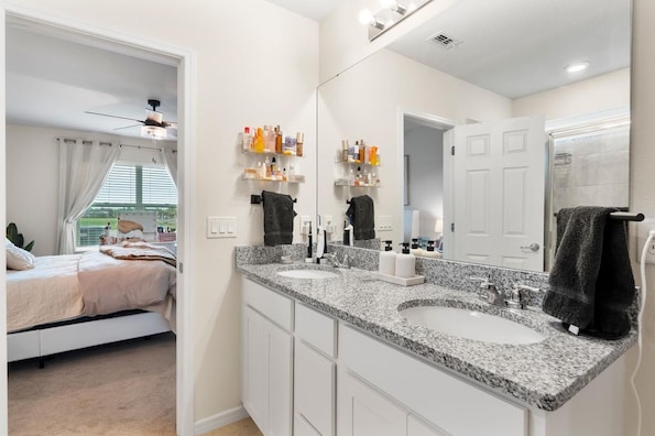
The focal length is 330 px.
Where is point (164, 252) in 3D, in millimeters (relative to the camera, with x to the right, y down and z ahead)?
(-1770, 379, 3685)

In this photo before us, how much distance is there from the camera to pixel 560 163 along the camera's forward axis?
1049 mm

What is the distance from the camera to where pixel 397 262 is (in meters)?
1.46

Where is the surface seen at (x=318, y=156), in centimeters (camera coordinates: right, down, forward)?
(-6, -40, 219)

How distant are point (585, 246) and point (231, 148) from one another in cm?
165

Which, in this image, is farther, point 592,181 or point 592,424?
point 592,181

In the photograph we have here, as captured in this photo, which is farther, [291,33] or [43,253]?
[43,253]

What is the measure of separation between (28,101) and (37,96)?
12.0 inches

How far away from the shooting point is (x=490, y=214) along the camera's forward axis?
1.26m

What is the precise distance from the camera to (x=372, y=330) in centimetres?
95

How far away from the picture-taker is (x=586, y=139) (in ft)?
3.32

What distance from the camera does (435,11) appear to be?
4.86ft

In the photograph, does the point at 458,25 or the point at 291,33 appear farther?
the point at 291,33

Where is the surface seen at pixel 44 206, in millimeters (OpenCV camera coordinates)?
(-4000, -161, 4840)

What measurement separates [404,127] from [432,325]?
3.12 feet

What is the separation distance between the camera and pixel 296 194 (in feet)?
6.98

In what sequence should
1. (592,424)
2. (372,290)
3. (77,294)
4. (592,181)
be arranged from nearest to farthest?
(592,424) → (592,181) → (372,290) → (77,294)

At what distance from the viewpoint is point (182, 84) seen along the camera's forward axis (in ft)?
5.77

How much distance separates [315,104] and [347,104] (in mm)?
286

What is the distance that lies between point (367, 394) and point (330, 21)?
209 centimetres

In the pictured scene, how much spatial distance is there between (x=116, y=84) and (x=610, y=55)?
3.63 meters

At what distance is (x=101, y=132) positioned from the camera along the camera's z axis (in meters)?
5.11

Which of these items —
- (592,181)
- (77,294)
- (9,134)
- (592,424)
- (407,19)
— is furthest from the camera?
(9,134)
